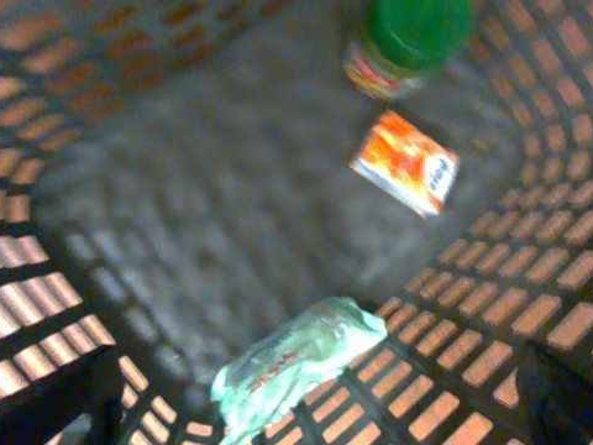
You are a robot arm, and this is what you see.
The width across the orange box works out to 55 mm.
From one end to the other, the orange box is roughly 78 mm.
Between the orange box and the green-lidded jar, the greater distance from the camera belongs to the orange box.
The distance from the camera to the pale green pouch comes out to 250 mm.
